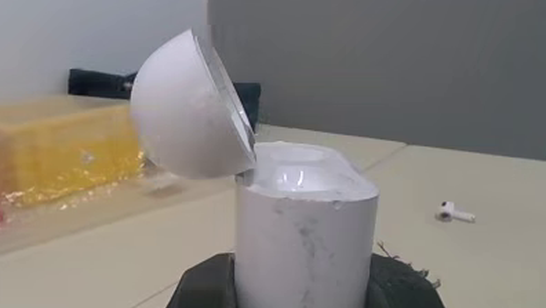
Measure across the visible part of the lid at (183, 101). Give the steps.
Real size ~ 2.0 cm
Edge pixels: (162, 48), (213, 177)
Size in the image = sqrt((213 - 162)**2 + (177 - 48)**2) = 139 px
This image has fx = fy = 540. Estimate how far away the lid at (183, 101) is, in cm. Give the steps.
Distance = focal length * real size / size in the image = 540 * 2.0 / 139 = 7.8 cm
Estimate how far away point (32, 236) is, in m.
0.409
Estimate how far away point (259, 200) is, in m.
0.075
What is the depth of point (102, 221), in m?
0.433
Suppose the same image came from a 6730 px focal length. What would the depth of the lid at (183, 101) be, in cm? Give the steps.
Distance = focal length * real size / size in the image = 6730 * 2.0 / 139 = 96.8 cm
